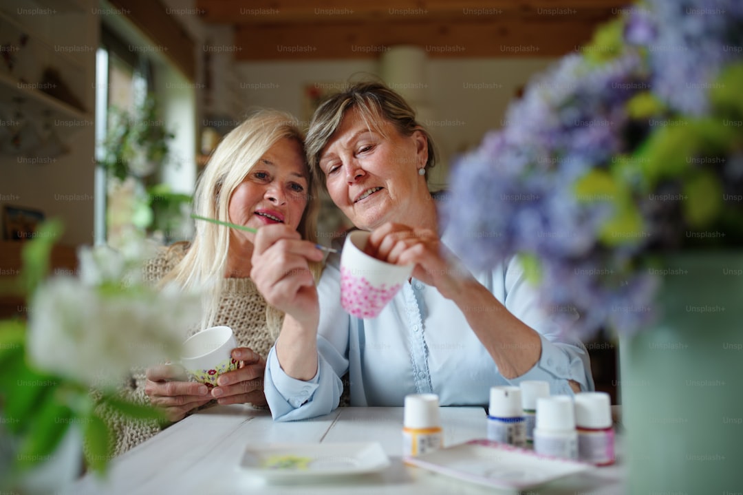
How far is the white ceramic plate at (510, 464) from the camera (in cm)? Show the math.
Opposite edges: (406, 458), (591, 467)
True size ≈ 23.6 cm
Size in pixels = √((591 − 406)² + (467 − 458)²) = 185 px
Focal length ≈ 630 px
Distance = focal length × true size / size in pixels = 630 × 23.6 / 185 = 80.4 cm
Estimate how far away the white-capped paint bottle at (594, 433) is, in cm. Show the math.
Opposite edges: (591, 392), (599, 466)
True size ≈ 9.8 cm
Size in pixels = √((599 − 591)² + (466 − 392)²) = 74 px
Distance = focal length × true size / size in pixels = 630 × 9.8 / 74 = 83.4 cm
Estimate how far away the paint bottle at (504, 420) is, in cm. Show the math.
Opposite edges: (506, 385), (506, 444)
True size ≈ 8.4 cm
Size in pixels = 444 − 385 = 59 px
Distance = focal length × true size / size in pixels = 630 × 8.4 / 59 = 89.7 cm
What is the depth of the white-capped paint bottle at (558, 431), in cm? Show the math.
Opposite edges: (555, 395), (555, 457)
True size ≈ 8.0 cm
Size in pixels = 457 − 395 = 62 px
Distance = focal length × true size / size in pixels = 630 × 8.0 / 62 = 81.3 cm
